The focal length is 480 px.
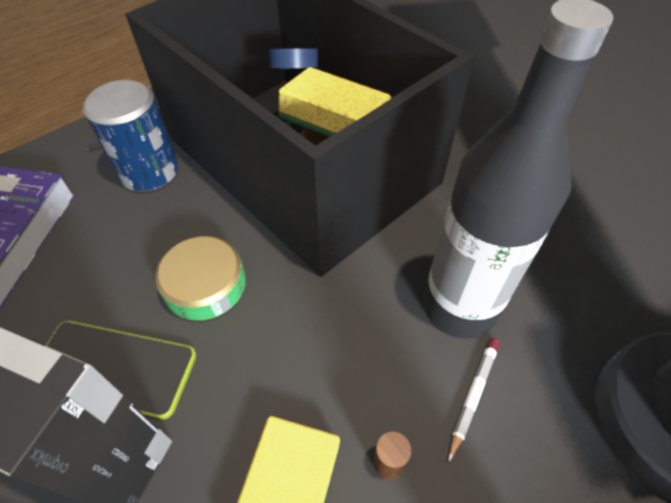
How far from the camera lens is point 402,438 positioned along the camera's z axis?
0.370 meters

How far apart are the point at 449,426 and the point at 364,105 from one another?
31.5cm

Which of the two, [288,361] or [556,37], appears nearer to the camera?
[556,37]

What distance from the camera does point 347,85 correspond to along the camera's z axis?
0.510 m

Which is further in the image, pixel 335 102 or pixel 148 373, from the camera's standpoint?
pixel 335 102

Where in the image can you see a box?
[33,415]

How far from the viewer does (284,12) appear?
0.615 meters

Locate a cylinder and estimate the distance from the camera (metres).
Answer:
(391, 455), 0.363 metres

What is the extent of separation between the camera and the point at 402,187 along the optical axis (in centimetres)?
51.7

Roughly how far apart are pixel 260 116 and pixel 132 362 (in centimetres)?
25.5

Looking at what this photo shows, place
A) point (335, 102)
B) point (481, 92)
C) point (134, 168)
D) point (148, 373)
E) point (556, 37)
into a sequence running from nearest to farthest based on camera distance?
point (556, 37) → point (148, 373) → point (335, 102) → point (134, 168) → point (481, 92)

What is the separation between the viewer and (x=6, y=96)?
2176mm

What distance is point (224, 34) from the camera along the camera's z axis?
1.930ft

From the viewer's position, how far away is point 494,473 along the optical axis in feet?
1.308

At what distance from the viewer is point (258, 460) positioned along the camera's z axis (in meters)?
0.382

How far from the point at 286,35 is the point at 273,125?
0.306m

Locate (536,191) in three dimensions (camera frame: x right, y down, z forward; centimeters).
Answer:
(12.9, -3.9, 30.9)

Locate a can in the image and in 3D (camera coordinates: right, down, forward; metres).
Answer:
(201, 277), at (-0.131, 0.026, 0.470)

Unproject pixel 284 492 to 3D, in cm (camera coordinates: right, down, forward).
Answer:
(-3.9, 18.5, 36.9)

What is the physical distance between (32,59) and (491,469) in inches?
108.85
